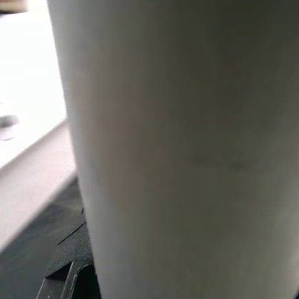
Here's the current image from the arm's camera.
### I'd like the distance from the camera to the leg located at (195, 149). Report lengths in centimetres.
4.6 centimetres

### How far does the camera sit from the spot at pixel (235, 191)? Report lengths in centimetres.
4.9 centimetres

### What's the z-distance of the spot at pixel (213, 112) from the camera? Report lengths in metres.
0.043 metres

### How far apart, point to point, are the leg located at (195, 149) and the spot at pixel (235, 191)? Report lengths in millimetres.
12 millimetres

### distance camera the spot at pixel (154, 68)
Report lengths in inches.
1.6 inches

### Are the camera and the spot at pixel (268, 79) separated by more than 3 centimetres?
yes

